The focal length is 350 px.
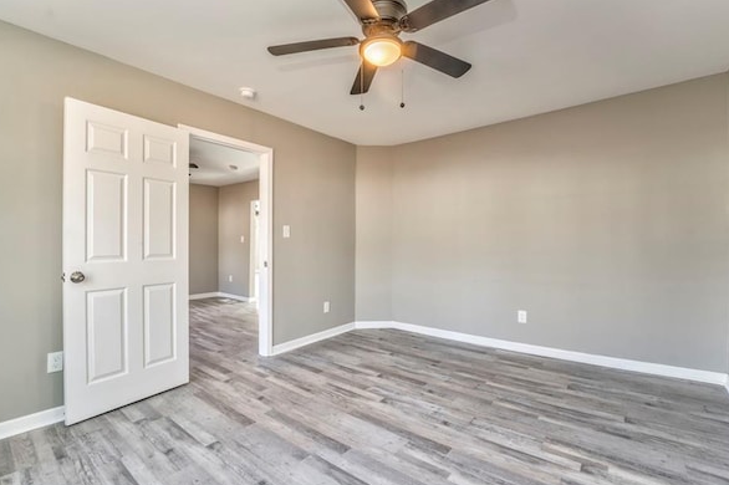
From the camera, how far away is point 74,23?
2.05 meters

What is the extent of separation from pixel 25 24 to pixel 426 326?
4353 millimetres

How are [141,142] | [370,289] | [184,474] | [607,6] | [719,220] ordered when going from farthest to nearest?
1. [370,289]
2. [719,220]
3. [141,142]
4. [607,6]
5. [184,474]

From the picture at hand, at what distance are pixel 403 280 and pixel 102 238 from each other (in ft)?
10.8

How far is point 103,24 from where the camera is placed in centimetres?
206

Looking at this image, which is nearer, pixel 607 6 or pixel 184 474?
pixel 184 474

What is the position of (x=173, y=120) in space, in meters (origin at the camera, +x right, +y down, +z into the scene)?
(-1.54, -0.99, 2.76)

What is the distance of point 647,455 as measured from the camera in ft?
6.28

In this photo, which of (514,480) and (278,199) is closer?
(514,480)

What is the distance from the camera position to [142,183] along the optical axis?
8.01ft

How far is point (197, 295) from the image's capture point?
7065 mm

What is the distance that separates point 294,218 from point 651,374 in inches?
142

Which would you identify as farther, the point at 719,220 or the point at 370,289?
the point at 370,289

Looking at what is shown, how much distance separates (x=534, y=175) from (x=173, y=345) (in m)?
3.71

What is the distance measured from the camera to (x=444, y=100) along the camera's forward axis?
3.21 metres

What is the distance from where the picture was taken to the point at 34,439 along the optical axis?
6.35ft

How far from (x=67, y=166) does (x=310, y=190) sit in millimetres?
2244

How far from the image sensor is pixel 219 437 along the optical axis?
6.58 feet

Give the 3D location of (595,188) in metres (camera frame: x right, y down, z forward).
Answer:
(2.16, -0.50, 3.35)

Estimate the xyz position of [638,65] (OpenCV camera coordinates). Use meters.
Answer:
(2.02, -1.30, 2.66)

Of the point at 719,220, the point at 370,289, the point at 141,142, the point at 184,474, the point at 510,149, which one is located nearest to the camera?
the point at 184,474

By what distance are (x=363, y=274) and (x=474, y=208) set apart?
163 centimetres

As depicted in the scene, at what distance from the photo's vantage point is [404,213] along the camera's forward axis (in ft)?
15.0
